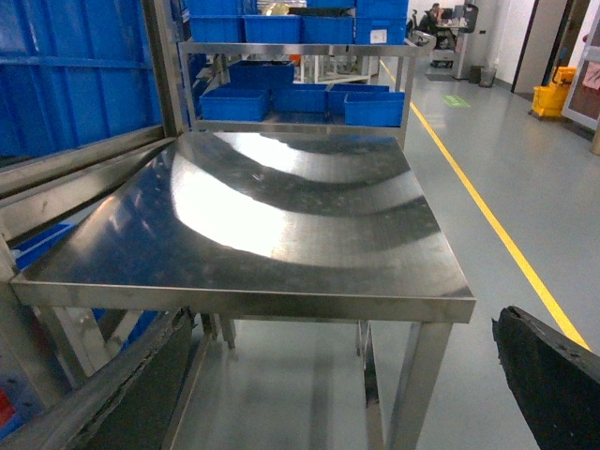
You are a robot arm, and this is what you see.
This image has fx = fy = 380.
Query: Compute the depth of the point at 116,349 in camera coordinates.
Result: About 0.593 m from the camera.
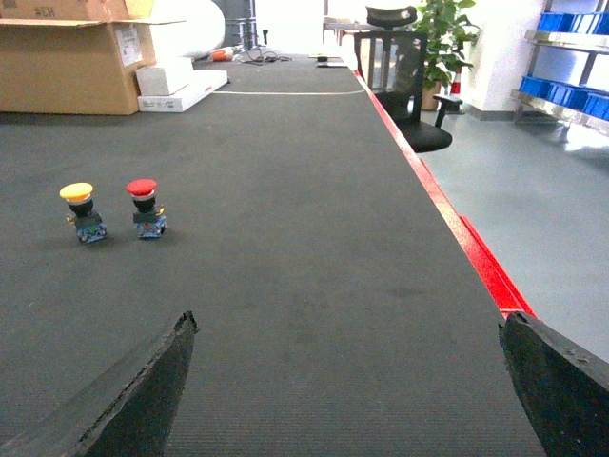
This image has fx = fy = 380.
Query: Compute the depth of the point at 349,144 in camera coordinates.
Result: About 0.936 m from the camera.
